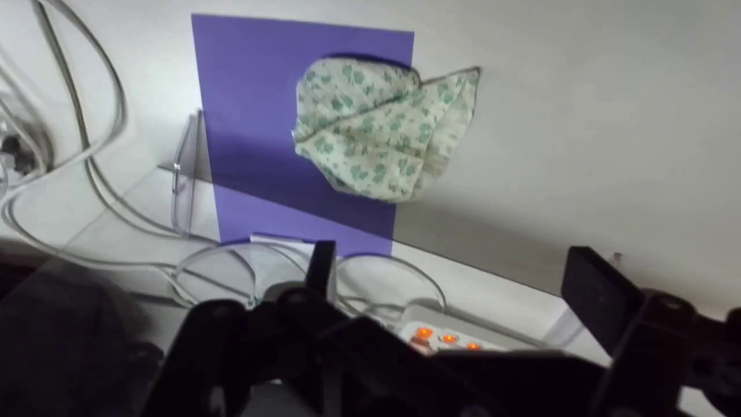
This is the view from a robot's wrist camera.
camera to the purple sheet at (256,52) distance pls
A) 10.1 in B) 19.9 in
B
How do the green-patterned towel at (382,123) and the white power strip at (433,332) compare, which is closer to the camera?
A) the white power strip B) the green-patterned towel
B
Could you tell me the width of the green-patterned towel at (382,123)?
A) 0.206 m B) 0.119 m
A
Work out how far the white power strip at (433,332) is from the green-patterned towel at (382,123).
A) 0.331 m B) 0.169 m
A
